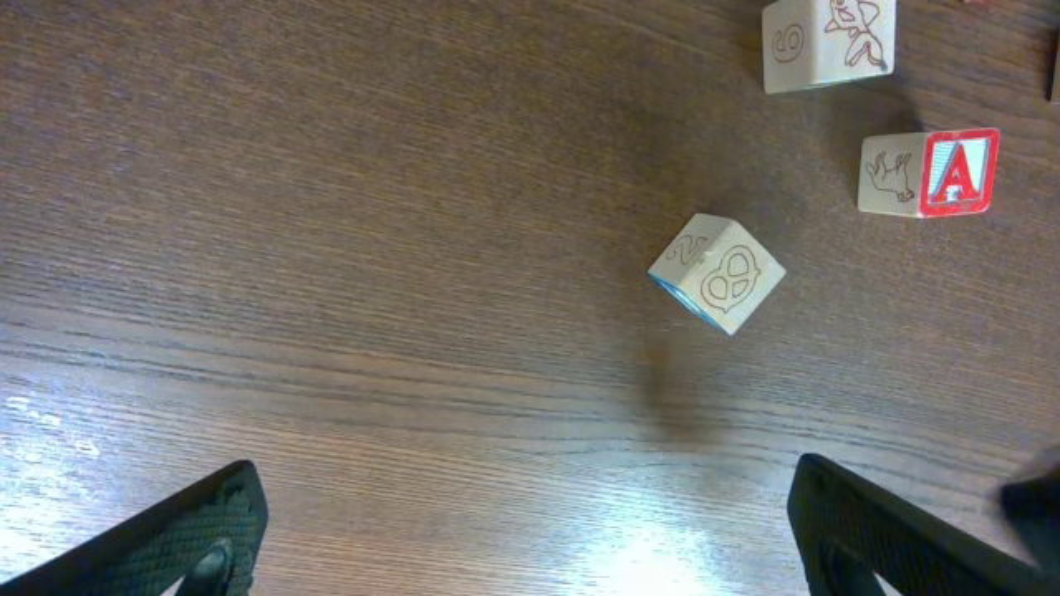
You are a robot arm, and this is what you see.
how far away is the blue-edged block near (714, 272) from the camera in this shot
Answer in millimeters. 186 mm.
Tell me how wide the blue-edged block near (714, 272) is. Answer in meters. 0.039 m.
